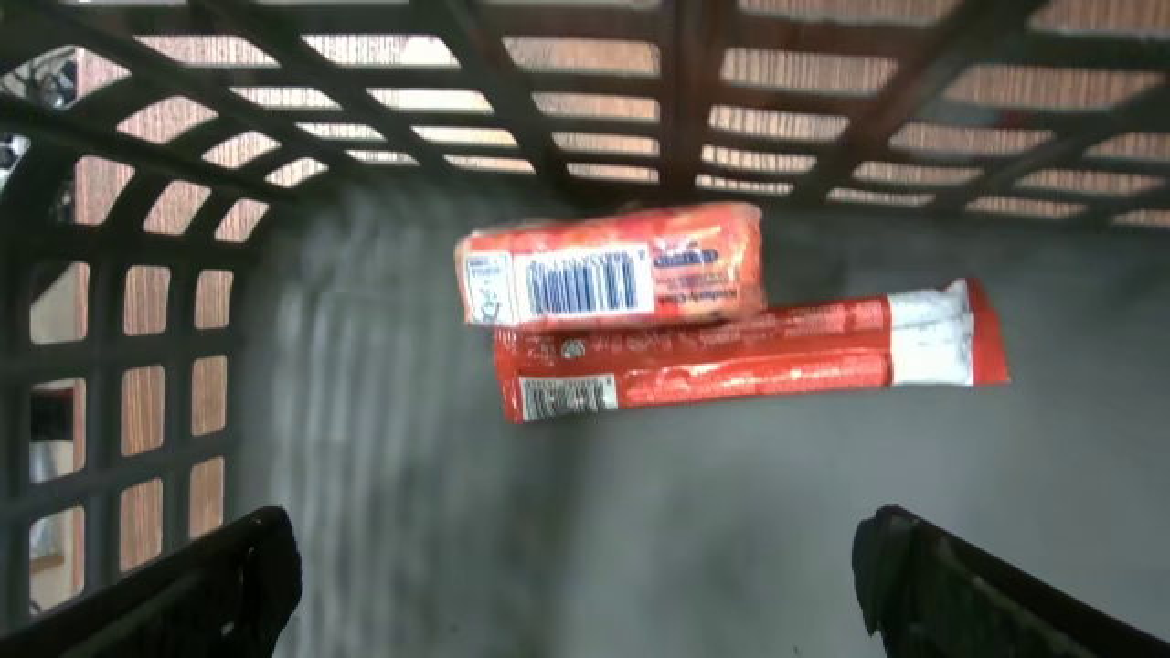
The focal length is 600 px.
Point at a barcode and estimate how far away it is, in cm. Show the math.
Location: (558, 395)
Edge pixels: (524, 398), (615, 396)
Size in pixels = √((615 - 524)² + (398 - 396)²) = 91 px
True size ≈ 3.1 cm
Distance from the camera = focal length × true size / size in pixels = 600 × 3.1 / 91 = 20.4 cm
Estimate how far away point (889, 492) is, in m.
0.189
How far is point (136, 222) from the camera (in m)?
0.158
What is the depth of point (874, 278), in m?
0.183
